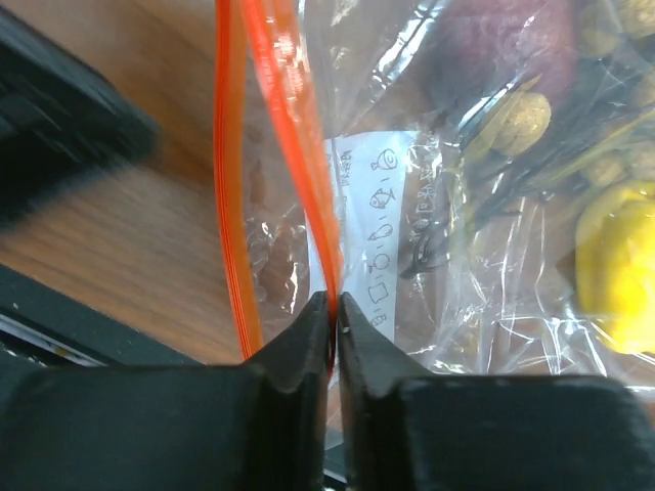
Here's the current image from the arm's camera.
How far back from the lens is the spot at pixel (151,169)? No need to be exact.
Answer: 18 cm
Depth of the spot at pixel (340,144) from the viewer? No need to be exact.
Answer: 19 cm
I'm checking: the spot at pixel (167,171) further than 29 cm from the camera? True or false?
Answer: false
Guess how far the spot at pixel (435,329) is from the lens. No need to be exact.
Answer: 23 cm
